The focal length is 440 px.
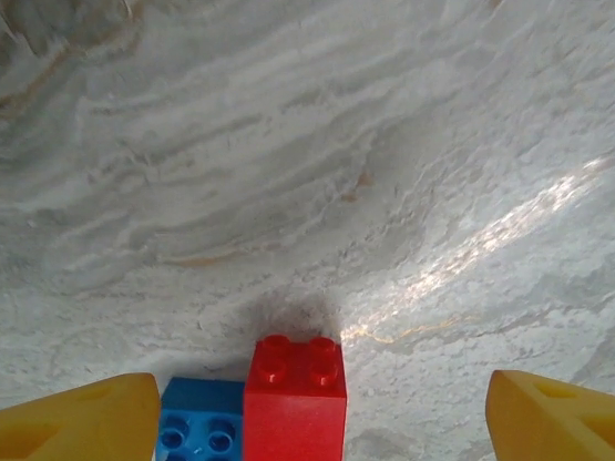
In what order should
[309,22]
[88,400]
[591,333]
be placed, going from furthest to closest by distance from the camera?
1. [591,333]
2. [309,22]
3. [88,400]

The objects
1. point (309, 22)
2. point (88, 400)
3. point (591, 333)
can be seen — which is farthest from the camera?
point (591, 333)

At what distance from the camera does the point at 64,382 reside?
16.7cm

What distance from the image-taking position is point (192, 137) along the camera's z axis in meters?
0.143

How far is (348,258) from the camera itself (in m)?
0.153

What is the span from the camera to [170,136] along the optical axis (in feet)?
0.471

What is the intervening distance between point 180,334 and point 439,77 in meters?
0.127

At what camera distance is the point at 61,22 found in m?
0.135

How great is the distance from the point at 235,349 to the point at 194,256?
0.127 feet

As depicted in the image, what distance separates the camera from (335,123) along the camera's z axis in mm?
141

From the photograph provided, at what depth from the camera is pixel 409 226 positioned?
14.9 cm

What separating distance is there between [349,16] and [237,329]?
11.3 centimetres

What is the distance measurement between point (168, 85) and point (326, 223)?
68mm

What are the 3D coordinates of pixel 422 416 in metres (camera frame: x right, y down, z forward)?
(0.045, 0.073, 0.168)

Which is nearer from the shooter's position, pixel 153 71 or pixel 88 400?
pixel 88 400

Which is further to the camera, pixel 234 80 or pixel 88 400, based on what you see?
pixel 234 80

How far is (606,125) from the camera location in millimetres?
140

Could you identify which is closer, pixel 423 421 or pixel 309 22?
pixel 309 22

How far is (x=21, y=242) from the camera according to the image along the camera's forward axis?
0.503ft

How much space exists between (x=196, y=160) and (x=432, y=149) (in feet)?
0.257

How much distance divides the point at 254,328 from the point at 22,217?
3.53 inches

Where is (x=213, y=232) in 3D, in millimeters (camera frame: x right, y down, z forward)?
(-33, 1, 151)

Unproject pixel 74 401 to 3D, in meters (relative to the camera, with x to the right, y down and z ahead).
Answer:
(-0.041, 0.030, 0.077)
